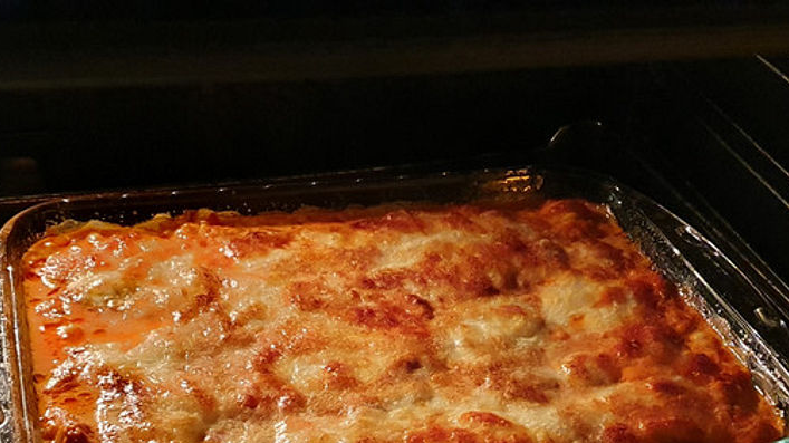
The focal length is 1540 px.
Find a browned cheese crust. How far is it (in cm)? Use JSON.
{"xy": [356, 362], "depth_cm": 70.4}
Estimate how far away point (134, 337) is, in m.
0.70
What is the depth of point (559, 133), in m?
0.84
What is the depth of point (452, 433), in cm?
67.1
